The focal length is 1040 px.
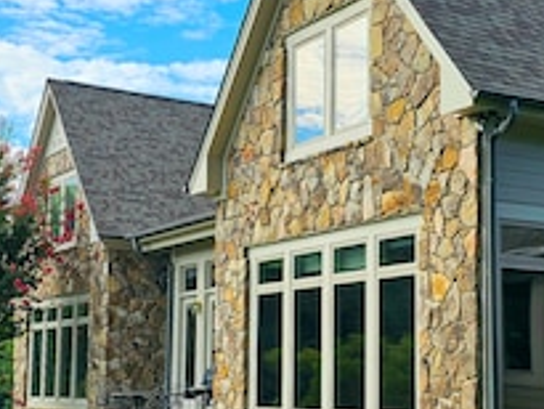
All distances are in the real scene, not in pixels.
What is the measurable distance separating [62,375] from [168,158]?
4753 mm

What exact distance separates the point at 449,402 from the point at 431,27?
11.4 feet

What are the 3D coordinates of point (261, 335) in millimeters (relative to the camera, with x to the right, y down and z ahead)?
(-124, 1587, 12463)

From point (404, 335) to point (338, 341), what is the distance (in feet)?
3.93

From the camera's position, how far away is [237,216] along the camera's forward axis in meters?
13.2

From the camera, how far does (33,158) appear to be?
817 inches

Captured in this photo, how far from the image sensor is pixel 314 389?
11.3 meters

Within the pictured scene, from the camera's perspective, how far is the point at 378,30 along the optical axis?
1085 centimetres

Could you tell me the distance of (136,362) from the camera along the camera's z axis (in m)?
17.8

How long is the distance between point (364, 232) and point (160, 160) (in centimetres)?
1051

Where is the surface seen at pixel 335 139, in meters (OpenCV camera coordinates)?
(0.70, -0.70, 11.38)

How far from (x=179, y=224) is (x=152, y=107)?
7099 mm

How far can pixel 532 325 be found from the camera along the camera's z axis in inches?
371

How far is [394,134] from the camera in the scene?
10.4m

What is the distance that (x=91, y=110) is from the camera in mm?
21151

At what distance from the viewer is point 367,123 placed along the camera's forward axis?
10913mm

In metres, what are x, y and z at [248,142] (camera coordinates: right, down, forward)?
(-0.29, -0.77, 13.15)
